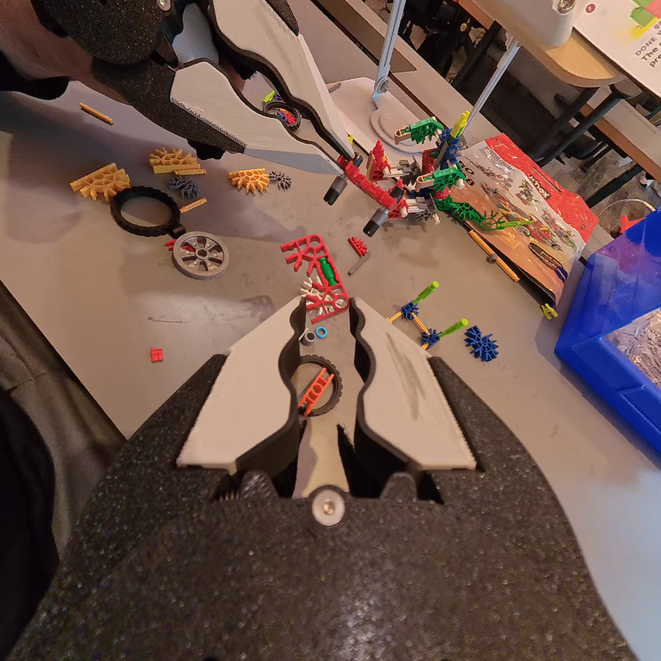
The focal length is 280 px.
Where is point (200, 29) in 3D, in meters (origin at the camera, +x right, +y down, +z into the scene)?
(-0.070, -0.162, 0.149)

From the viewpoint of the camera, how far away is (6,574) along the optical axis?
15.8 centimetres

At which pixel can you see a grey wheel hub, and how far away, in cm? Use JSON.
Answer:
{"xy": [200, 254], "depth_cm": 21.4}

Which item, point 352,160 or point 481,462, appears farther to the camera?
point 352,160

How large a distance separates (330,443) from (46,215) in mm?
250

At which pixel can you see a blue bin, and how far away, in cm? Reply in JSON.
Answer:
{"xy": [615, 322], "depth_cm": 26.6}

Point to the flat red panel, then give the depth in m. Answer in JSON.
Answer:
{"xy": [320, 275], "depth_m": 0.152}

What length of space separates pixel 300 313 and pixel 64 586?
0.097 m

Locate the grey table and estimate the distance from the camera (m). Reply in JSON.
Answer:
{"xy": [107, 286], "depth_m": 0.185}

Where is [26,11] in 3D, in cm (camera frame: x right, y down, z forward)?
(-16.0, -16.8, 14.6)

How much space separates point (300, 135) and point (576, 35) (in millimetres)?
260

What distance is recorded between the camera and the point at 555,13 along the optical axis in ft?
0.719

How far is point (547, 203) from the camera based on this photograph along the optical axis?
483mm

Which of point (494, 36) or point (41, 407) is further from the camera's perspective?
point (494, 36)

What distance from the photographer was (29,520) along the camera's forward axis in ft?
0.599

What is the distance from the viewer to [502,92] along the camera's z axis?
1.129 m

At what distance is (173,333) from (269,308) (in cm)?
6.9

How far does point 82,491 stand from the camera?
219 millimetres

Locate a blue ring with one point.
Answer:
(321, 332)

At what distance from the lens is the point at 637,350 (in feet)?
0.997

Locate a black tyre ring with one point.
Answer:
(145, 211)

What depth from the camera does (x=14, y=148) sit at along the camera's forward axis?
201 mm

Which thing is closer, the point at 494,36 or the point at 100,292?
the point at 100,292
